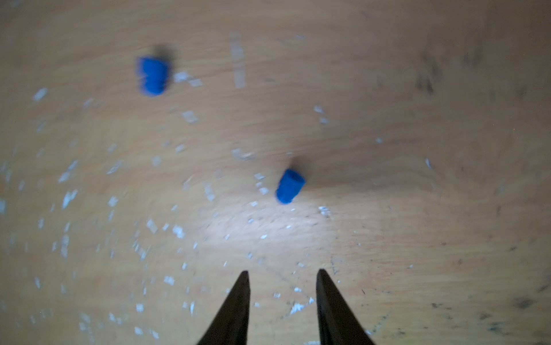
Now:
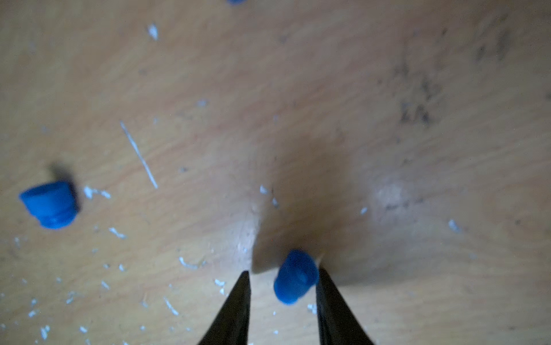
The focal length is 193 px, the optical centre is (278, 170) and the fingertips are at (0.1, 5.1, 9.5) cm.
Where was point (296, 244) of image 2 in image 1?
[327, 155]
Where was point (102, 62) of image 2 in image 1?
out of view
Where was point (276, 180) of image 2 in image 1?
[330, 105]
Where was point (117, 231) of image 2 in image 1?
[190, 115]
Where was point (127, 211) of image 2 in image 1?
[207, 101]
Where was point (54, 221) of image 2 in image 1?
[149, 88]
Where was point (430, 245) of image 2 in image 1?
[411, 174]
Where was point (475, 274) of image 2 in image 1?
[432, 200]
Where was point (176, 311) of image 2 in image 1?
[211, 196]
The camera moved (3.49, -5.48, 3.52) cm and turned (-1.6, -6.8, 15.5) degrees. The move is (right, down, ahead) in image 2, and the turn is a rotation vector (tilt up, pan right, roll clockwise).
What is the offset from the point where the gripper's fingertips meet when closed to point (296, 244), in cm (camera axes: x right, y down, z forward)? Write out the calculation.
Match in image 1: (327, 155)
Lens distortion: small
With the camera's turn undone = (327, 155) rotated by (1.6, 6.8, -15.5) degrees = (345, 133)
Disparity in y = 133 - 244 = -111 px
Pixels from centre = 133 - 170 = -37 px
Depth = (focal length * move down - pixels from centre * move ahead) / disparity = (193 * (-5.48) - (-37) * 3.52) / (-111) = (-1057.64 - (-130.24)) / (-111) = -927.4 / (-111) = 8.4 cm
Right of the camera ≈ 0.8 cm
Down from the camera ≈ 3.0 cm
Offset = (right, down, depth) - fingertips = (0.8, 3.0, 8.4) - (0.1, 5.1, 9.5) = (0.7, -2.1, -1.1) cm
Between the fingers? no
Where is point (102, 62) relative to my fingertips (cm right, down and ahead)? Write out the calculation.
Match in image 1: out of view, so can't triangulate
Estimated depth ≈ 7.8 cm
Right of the camera ≈ -7.2 cm
Down from the camera ≈ -4.1 cm
Offset = (right, down, depth) - fingertips = (-7.2, -4.1, 7.8) - (0.1, 5.1, 9.5) = (-7.3, -9.2, -1.7) cm
Between the fingers? no
